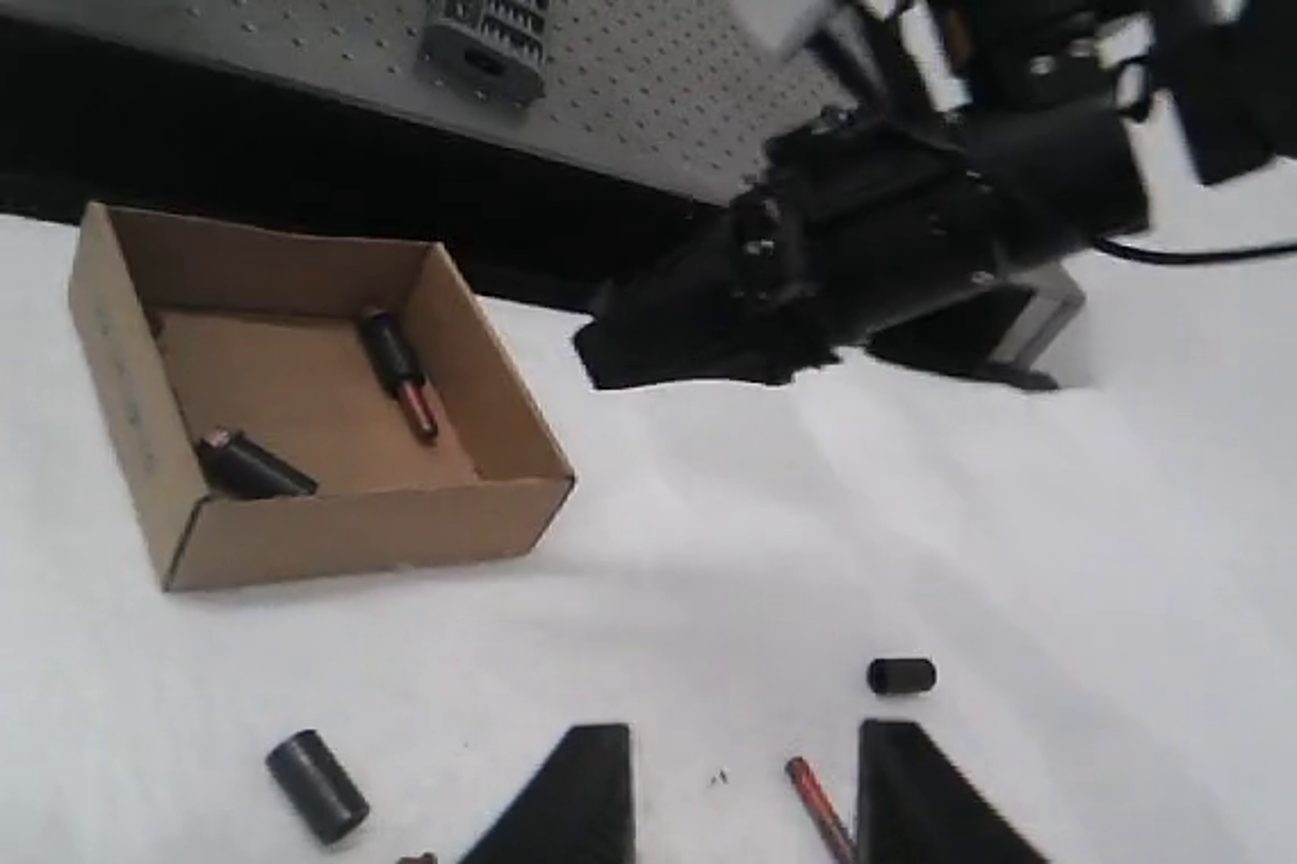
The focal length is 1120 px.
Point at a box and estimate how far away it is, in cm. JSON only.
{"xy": [215, 324], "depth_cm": 47.6}
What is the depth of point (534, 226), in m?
0.657
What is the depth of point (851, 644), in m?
0.566
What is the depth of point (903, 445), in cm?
74.1
